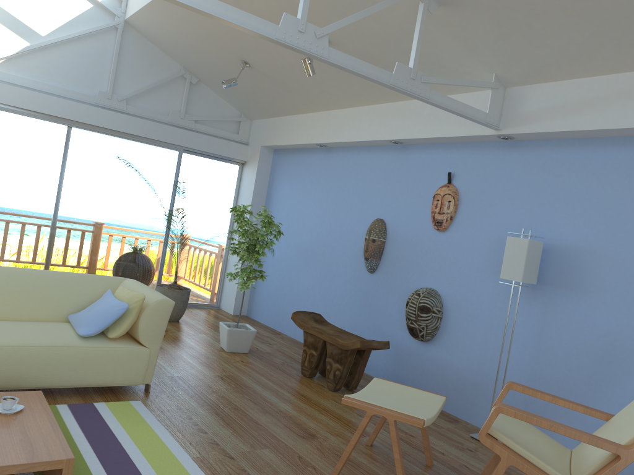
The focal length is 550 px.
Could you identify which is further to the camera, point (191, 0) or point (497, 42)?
point (497, 42)

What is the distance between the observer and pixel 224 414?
11.6ft

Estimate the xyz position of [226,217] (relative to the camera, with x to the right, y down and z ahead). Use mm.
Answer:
(-1209, -268, 7318)

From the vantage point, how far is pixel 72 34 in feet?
19.5

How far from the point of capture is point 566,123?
367 centimetres

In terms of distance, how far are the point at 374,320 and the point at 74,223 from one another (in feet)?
11.7

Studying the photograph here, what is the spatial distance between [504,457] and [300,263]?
3990mm

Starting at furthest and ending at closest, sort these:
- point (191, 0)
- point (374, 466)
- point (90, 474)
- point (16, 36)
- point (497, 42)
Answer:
point (16, 36) > point (497, 42) > point (374, 466) > point (191, 0) > point (90, 474)

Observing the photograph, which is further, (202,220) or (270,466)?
(202,220)

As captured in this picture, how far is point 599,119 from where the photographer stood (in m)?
3.49

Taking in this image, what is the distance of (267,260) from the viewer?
22.7ft

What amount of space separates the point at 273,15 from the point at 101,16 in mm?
2576

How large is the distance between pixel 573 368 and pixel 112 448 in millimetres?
2861

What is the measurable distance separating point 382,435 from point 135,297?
1.86 metres

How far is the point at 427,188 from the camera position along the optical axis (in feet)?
16.0

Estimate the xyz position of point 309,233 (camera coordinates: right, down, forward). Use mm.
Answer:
(-88, -46, 6261)

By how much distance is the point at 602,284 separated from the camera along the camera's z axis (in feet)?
11.6

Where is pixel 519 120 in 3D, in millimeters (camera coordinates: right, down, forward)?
(1465, -848, 3966)

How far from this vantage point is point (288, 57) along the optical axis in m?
5.23

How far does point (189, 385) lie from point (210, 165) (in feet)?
12.2

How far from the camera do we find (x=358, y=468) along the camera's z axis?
3056 mm

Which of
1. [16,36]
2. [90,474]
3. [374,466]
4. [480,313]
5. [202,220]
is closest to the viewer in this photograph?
[90,474]
